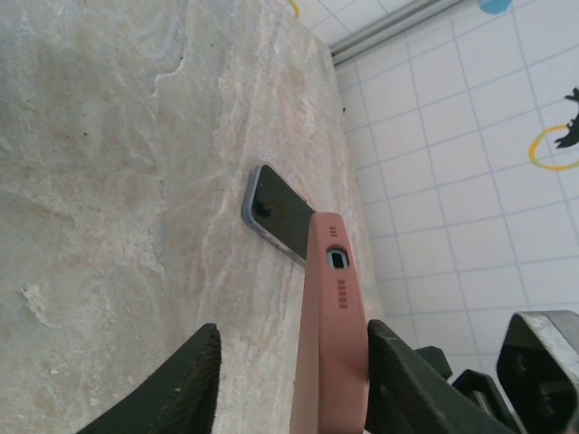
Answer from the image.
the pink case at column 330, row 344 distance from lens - 8.3 cm
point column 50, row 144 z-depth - 21.3 cm
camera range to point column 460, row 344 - 58.2 cm
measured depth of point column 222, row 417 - 27.3 cm
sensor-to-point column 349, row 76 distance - 69.6 cm
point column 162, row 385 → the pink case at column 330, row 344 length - 3.8 cm
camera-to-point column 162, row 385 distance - 6.2 cm
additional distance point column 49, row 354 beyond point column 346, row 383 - 10.9 cm
